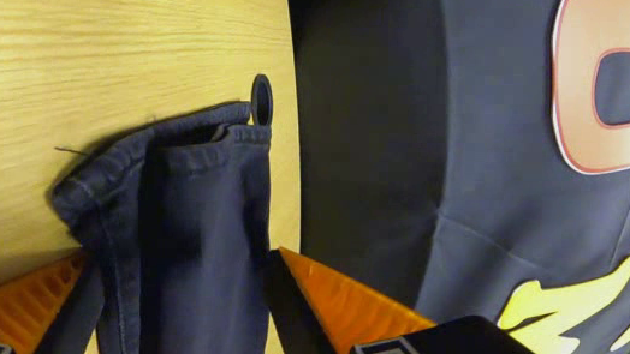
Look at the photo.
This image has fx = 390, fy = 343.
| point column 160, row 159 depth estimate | 15 centimetres |
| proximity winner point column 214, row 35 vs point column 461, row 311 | point column 214, row 35 |
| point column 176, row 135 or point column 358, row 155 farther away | point column 358, row 155 |
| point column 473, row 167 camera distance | 43 centimetres |
